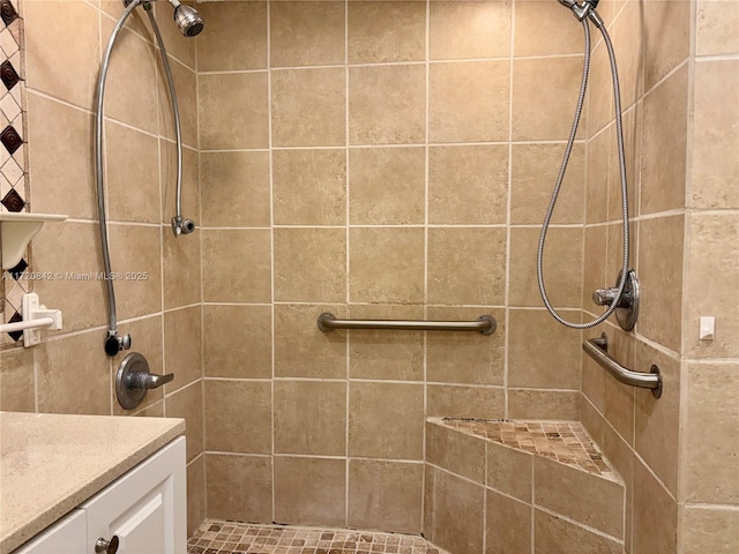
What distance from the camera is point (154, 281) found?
1540 millimetres

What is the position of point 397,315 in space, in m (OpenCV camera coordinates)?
(0.10, 0.14, 1.75)

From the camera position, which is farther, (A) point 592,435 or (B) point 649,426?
(A) point 592,435

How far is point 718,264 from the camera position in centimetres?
93

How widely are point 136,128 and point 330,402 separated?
114cm

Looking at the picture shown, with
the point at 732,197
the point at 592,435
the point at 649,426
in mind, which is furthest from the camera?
the point at 592,435

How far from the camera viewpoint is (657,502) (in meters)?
1.05

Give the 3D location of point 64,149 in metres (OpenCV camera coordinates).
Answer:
(-0.75, -0.31, 1.17)

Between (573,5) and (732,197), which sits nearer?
(732,197)

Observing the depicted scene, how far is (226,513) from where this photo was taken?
1867mm

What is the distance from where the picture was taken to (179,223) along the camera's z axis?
5.15 ft

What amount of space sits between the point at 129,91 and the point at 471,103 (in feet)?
3.64

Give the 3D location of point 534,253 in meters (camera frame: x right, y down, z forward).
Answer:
(0.58, -0.08, 1.68)

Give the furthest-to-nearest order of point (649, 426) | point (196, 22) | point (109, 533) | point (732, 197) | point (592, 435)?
1. point (592, 435)
2. point (196, 22)
3. point (649, 426)
4. point (732, 197)
5. point (109, 533)

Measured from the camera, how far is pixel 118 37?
136 centimetres

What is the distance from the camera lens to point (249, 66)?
177cm

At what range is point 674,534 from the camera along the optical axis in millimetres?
974

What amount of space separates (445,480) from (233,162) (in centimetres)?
140

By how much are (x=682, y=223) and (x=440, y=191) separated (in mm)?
874

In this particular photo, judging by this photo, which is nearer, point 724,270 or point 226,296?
point 724,270

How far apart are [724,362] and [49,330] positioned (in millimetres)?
1484

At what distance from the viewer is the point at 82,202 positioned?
1.23m

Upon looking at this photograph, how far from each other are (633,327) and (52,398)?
56.8 inches
